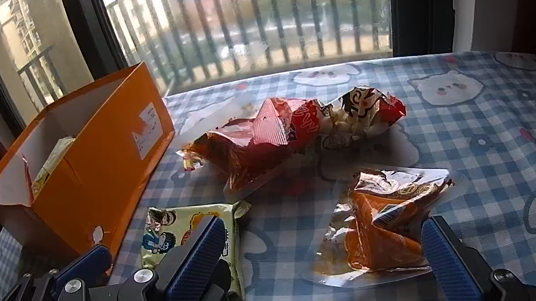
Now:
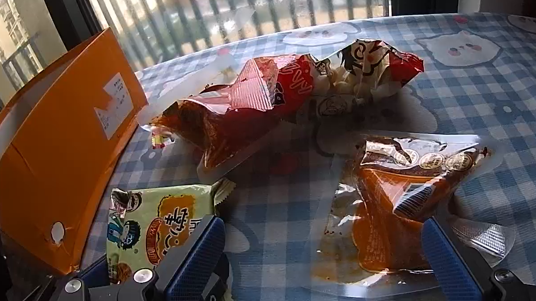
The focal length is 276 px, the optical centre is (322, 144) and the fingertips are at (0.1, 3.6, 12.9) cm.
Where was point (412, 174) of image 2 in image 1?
[391, 197]
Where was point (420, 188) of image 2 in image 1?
[394, 208]
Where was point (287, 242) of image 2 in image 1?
[295, 246]
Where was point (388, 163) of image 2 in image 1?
[374, 189]
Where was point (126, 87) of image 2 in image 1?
[158, 115]
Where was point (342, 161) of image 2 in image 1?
[341, 186]
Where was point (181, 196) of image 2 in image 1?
[208, 213]
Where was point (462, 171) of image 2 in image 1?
[430, 196]
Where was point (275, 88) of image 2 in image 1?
[289, 127]
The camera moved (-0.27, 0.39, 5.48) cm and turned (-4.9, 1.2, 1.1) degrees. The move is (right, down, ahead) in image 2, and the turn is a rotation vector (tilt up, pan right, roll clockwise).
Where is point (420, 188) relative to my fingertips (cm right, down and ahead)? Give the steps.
Same point in image 1: (394, 208)
Lens distortion: small
Without the rotation = (394, 208) rotated by (4.9, -1.2, -1.1) degrees = (388, 182)
Parallax in x = 388 - 420 = -32 px
Pixels from centre = 388 - 322 = 66 px
Depth = (focal length × move right - pixels from centre × move ahead) / parallax = (276 × (-0.27) - 66 × 5.48) / (-32) = (-74.52 - 361.68) / (-32) = -436.2 / (-32) = 13.6 cm
Right of the camera ≈ 5.1 cm
Down from the camera ≈ 2.3 cm
Offset = (right, down, depth) - fingertips = (5.1, 2.3, 13.6) - (0.1, 3.6, 12.9) = (5.0, -1.3, 0.7) cm
Would the fingertips close on that exact spot? maybe
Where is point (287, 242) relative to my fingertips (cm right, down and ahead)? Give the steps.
Same point in image 1: (295, 246)
Lens distortion: small
Without the rotation = (295, 246) rotated by (4.9, -1.2, -1.1) degrees = (292, 221)
Parallax in y = 221 - 242 = -21 px
Pixels from centre = 221 - 144 = 77 px
Depth = (focal length × move down - pixels from centre × move ahead) / parallax = (276 × 0.39 - 77 × 5.48) / (-21) = (107.64 - 421.96) / (-21) = -314.32 / (-21) = 15.0 cm
Right of the camera ≈ -2.0 cm
Down from the camera ≈ 5.6 cm
Offset = (right, down, depth) - fingertips = (-2.0, 5.6, 15.0) - (0.1, 3.6, 12.9) = (-2.1, 2.0, 2.1) cm
Would the fingertips close on that exact spot? no
